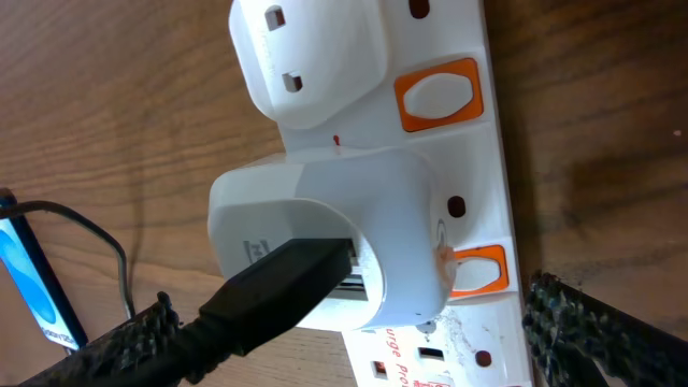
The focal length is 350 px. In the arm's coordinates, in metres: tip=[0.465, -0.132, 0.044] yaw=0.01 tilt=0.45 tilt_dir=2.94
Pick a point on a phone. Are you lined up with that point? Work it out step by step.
Phone: pixel (23, 256)
Where the gripper would land: (340, 320)
Offset right in the picture ≈ -0.338 m
Offset up in the picture ≈ -0.092 m, ignoring height (the point only appears above the landing spot because of the viewpoint)
Picture right, in the arm's axes = (cos(yaw), sin(yaw)) = (cos(0.01), sin(0.01)) = (1.000, 0.010)
Picture up, in the arm's axes = (-sin(yaw), cos(yaw)) = (-0.010, 1.000)
Move = offset right * picture right + offset up * picture up = -0.338 * (1.000, 0.010) + (-0.092) * (-0.010, 1.000) = (-0.337, -0.095) m
Target = tip + move = (0.465, -0.132) + (-0.337, -0.095) = (0.128, -0.227) m
Distance to move = sqrt((-0.337)^2 + (-0.095)^2) = 0.350 m
Lined up (within 0.02 m)? 0.350 >= 0.02, so no
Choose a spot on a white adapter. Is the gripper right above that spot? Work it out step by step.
White adapter: pixel (367, 69)
Where the gripper would land: (340, 320)
Offset right in the picture ≈ -0.002 m
Offset up in the picture ≈ 0.064 m
Picture right, in the arm's axes = (cos(yaw), sin(yaw)) = (cos(0.01), sin(0.01)) = (1.000, 0.010)
Picture up, in the arm's axes = (-sin(yaw), cos(yaw)) = (-0.010, 1.000)
Move = offset right * picture right + offset up * picture up = -0.002 * (1.000, 0.010) + 0.064 * (-0.010, 1.000) = (-0.003, 0.064) m
Target = tip + move = (0.465, -0.132) + (-0.003, 0.064) = (0.462, -0.068) m
Distance to move = sqrt((-0.003)^2 + 0.064^2) = 0.064 m
Lined up (within 0.02 m)? 0.064 >= 0.02, so no
